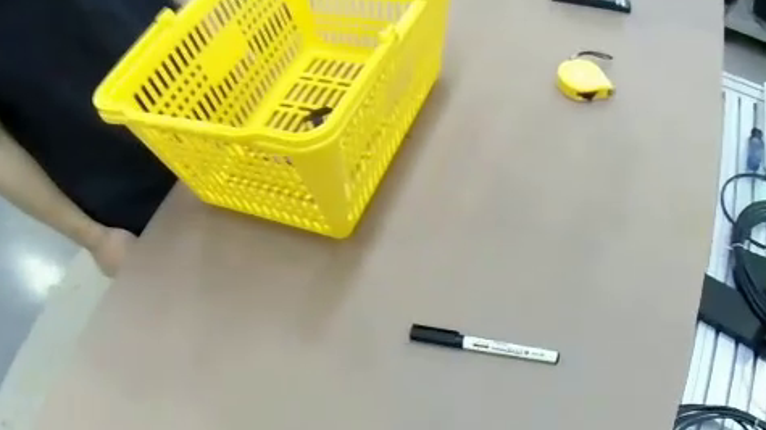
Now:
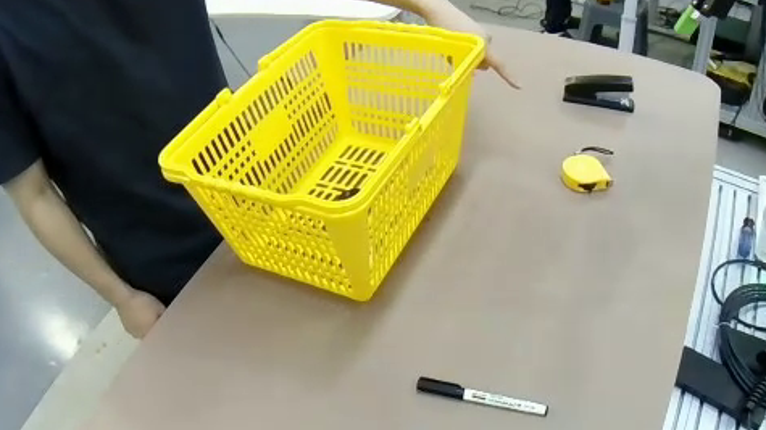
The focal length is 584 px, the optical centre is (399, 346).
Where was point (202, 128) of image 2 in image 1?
[143, 56]
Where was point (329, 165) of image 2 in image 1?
[294, 81]
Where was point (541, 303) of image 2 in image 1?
[543, 231]
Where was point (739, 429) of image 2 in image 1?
[757, 361]
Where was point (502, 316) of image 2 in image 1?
[500, 247]
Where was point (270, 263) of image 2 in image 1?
[233, 201]
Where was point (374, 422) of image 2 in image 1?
[363, 379]
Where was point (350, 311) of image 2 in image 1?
[330, 250]
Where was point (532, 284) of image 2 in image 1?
[533, 208]
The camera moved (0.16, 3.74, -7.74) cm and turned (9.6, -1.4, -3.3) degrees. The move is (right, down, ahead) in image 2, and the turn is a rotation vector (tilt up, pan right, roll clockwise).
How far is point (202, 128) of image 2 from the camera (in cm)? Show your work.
Match in image 1: (143, 56)
Lens distortion: too large to triangulate
Estimated depth ~ 60.8 cm
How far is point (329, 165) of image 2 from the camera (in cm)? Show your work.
Match in image 1: (294, 81)
Lens distortion: too large to triangulate
Estimated depth ~ 82.1 cm
